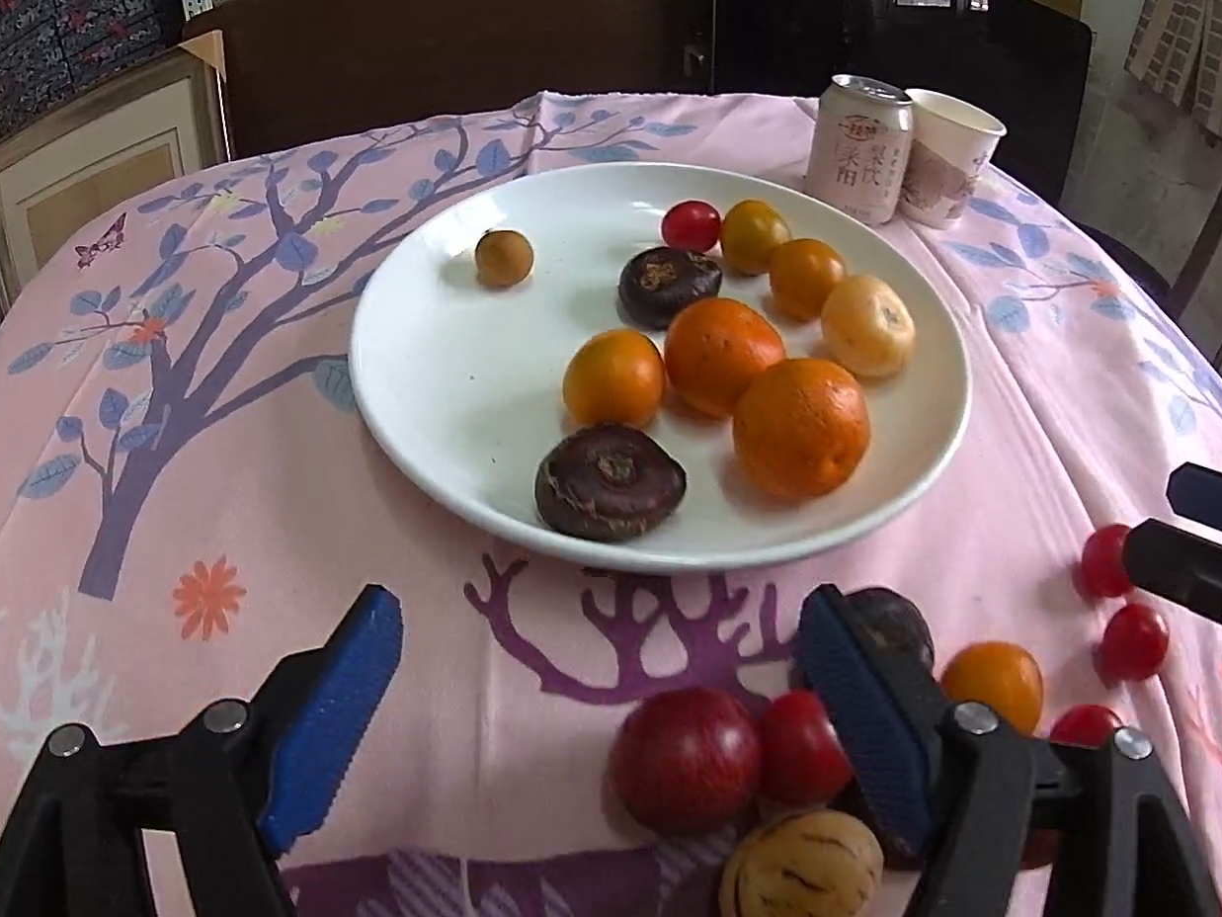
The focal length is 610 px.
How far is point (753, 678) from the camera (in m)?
0.169
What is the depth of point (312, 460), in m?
0.222
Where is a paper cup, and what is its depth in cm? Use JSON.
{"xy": [955, 136], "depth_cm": 30.2}
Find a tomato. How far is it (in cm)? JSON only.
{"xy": [807, 770], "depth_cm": 13.0}
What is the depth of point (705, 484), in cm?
20.9
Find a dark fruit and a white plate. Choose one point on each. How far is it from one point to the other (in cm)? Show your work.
Dark fruit: at (605, 484), depth ~ 18.0 cm
White plate: at (456, 369), depth ~ 24.7 cm
Offset across the image ~ 7.4 cm
Depth offset = 24.7 - 18.0 = 6.7 cm
Distance = sqrt(offset across the image**2 + depth offset**2) = sqrt(7.4**2 + 6.7**2) = 10.0 cm
